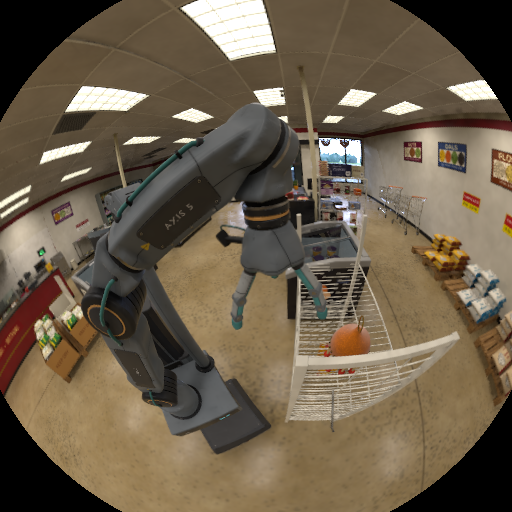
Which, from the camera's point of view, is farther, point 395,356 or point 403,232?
point 403,232

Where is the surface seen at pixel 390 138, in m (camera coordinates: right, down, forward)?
(4.514, -3.944, 3.631)

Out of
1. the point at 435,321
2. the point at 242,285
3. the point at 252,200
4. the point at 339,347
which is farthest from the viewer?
the point at 435,321

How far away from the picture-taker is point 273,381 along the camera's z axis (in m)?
1.274

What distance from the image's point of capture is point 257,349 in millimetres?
1599

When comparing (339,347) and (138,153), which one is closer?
(339,347)

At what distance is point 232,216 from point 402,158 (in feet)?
19.423

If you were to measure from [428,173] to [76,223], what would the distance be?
447.31 inches

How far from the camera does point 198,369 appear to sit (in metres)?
0.599

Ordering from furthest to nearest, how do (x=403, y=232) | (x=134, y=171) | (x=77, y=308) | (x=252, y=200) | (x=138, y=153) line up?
1. (x=134, y=171)
2. (x=138, y=153)
3. (x=403, y=232)
4. (x=77, y=308)
5. (x=252, y=200)

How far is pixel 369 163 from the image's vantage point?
5.800 meters

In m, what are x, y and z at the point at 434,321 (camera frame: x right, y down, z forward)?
(2.269, 0.833, 1.253)

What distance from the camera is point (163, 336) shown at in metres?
0.533

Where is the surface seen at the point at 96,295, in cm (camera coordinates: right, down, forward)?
(-21.2, 5.3, 15.8)

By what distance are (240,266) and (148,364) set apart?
2.710m

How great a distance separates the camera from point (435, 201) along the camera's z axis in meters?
2.372

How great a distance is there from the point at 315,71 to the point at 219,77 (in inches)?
54.96

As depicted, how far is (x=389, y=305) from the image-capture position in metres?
1.717

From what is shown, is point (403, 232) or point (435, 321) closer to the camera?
point (435, 321)

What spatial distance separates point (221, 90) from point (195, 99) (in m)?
0.521

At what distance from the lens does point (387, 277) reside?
7.056ft

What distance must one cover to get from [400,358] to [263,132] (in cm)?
40.7

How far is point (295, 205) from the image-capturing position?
2.192 m
